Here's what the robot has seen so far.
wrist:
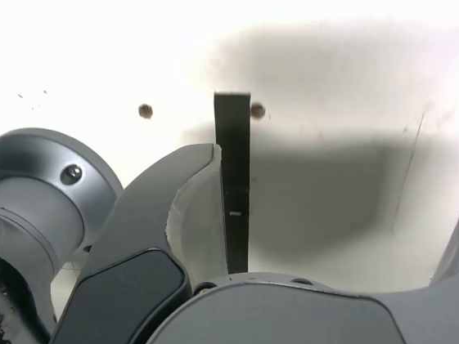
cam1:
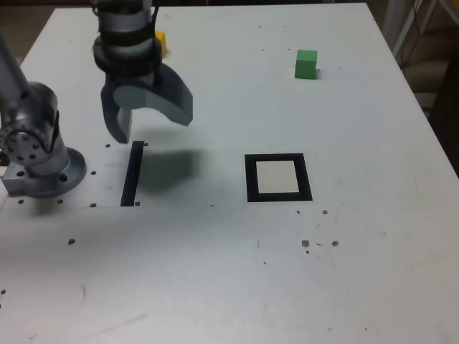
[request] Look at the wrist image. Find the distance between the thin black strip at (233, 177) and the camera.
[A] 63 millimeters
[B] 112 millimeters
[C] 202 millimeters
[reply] [C] 202 millimeters
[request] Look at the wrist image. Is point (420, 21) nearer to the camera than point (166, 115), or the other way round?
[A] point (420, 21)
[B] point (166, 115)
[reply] [A] point (420, 21)
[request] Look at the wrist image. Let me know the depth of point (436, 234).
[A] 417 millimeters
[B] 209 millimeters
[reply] [B] 209 millimeters
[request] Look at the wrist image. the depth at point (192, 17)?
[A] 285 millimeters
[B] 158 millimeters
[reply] [B] 158 millimeters
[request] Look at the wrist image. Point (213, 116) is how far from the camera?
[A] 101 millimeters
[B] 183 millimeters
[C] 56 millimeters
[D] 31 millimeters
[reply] [B] 183 millimeters
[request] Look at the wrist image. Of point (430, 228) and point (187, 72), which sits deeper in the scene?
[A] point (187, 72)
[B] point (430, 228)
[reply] [B] point (430, 228)
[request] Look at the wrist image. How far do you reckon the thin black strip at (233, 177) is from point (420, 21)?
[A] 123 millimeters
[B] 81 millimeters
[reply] [A] 123 millimeters
